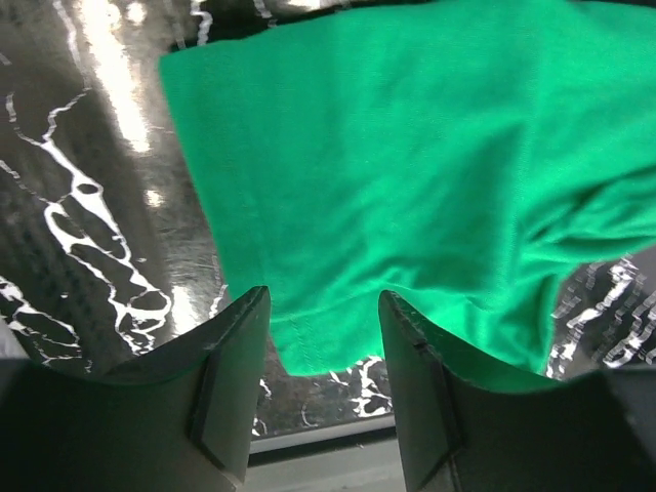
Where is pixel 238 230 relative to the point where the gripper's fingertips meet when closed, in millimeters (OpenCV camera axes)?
(-33, -27, 4)

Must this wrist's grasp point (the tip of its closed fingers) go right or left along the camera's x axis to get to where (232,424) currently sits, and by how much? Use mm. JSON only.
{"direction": "left", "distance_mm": 22}

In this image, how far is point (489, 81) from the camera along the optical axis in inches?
5.63

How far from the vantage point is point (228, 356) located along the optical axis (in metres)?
0.092

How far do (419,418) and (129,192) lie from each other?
133 mm

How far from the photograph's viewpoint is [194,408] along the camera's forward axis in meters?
0.070

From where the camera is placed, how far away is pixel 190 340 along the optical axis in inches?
3.76

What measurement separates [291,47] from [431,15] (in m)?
0.047

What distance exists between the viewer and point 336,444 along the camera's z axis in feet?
1.027

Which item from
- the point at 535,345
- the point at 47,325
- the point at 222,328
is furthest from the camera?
the point at 535,345

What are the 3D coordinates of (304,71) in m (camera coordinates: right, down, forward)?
(-0.008, -0.058, 0.129)

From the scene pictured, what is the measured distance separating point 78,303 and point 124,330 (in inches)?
1.00

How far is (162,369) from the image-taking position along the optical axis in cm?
7.6

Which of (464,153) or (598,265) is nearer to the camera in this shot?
(464,153)

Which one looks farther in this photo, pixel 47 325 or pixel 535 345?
pixel 535 345

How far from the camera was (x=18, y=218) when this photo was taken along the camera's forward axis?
5.98 inches

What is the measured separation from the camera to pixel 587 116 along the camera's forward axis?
6.26 inches

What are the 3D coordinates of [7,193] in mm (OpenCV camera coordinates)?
(-119, -21, 145)

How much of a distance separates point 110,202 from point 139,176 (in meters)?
0.017

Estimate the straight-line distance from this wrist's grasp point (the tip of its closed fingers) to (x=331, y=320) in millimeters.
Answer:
29

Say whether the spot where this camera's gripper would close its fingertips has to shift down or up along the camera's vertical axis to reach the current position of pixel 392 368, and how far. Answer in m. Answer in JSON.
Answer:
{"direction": "down", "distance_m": 0.019}

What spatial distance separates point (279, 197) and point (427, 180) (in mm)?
58

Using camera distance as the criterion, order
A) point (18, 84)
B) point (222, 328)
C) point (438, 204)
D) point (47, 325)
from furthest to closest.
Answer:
1. point (47, 325)
2. point (438, 204)
3. point (18, 84)
4. point (222, 328)

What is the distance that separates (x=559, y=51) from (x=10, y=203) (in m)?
0.209

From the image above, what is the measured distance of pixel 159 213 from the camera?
0.536ft

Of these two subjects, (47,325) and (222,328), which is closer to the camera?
(222,328)

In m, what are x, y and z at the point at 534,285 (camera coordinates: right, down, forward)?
(0.118, 0.021, 0.229)
